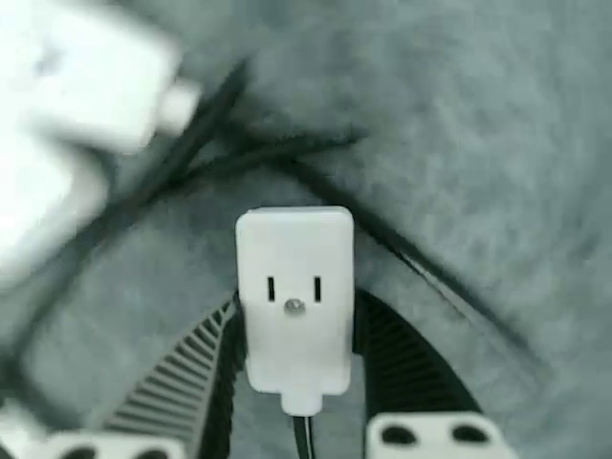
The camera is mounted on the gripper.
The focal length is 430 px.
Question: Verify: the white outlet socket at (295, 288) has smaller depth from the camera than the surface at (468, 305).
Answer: yes

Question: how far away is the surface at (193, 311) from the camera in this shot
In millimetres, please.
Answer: 127 mm

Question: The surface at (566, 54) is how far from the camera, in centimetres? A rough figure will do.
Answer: 12 cm

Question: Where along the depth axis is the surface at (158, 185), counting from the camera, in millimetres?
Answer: 115 mm

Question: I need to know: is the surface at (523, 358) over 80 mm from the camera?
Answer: yes

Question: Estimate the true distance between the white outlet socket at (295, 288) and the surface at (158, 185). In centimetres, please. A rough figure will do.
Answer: 5 cm

